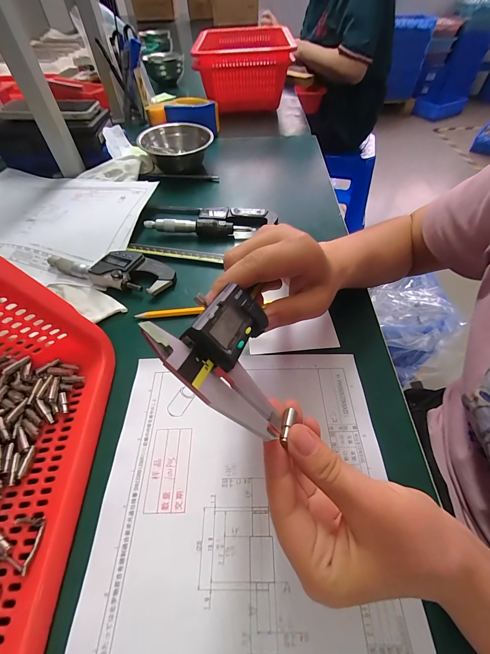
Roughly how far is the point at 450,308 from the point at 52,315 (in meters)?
0.642

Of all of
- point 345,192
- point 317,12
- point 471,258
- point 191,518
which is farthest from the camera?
point 345,192

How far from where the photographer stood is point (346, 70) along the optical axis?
2.711ft

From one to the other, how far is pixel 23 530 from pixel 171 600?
0.112 metres

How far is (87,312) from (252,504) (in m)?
0.256

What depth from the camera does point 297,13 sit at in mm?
927

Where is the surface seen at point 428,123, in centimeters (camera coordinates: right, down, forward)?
(132.8, -147.4, 207.9)

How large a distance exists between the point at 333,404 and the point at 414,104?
270.7cm

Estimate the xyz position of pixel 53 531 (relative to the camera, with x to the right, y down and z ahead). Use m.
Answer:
(-0.129, 0.137, 0.193)

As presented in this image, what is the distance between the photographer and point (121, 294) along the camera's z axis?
34.0 cm

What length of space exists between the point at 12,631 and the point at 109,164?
0.567 metres

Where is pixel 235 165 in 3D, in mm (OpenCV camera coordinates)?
(-20, -351, 623)

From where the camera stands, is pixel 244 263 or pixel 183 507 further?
pixel 183 507

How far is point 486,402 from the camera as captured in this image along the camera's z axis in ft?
0.700

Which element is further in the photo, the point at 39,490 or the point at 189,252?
the point at 189,252

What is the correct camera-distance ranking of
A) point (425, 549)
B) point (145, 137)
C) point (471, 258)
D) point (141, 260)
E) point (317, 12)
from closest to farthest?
point (425, 549), point (471, 258), point (141, 260), point (145, 137), point (317, 12)

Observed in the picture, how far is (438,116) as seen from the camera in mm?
2104

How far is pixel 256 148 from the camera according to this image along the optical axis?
612mm

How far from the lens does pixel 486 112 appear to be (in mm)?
1913

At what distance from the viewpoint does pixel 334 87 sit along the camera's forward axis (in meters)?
0.963

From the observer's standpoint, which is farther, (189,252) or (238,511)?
(189,252)

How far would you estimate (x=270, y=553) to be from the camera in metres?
0.193

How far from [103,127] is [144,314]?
0.406 meters
